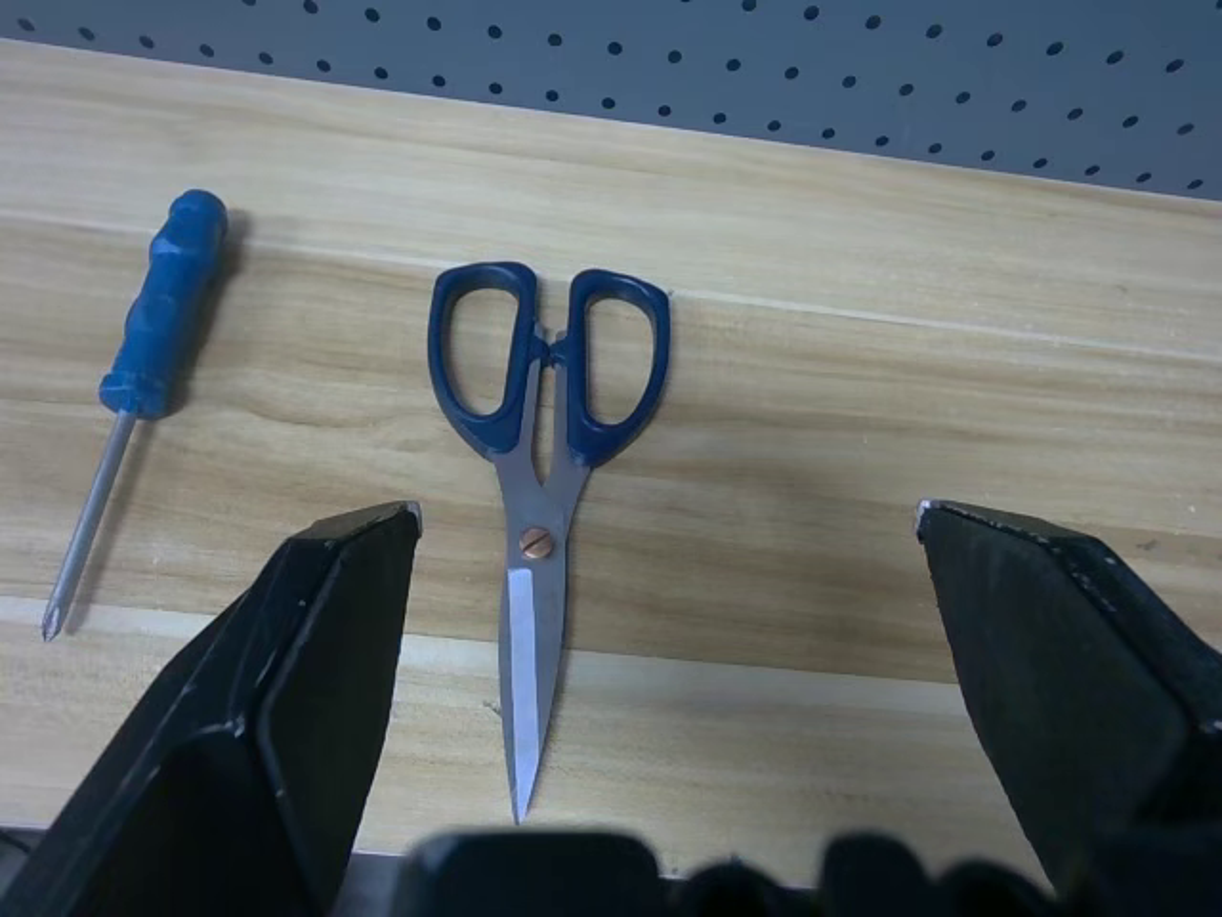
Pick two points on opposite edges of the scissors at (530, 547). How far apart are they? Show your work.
Physical size ≈ 14.0 cm
Opposite edges: (509, 791), (548, 343)
Apparent size = √((548 − 509)² + (791 − 343)²) = 450 px
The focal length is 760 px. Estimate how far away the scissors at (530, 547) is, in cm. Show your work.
Distance = focal length × physical size ÷ apparent size = 760 × 14.0 ÷ 450 = 23.6 cm
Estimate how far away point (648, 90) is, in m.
0.311
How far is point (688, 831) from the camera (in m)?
0.203
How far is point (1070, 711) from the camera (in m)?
0.071
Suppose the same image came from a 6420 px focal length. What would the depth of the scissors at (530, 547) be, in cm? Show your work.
Distance = focal length × physical size ÷ apparent size = 6420 × 14.0 ÷ 450 = 199.7 cm
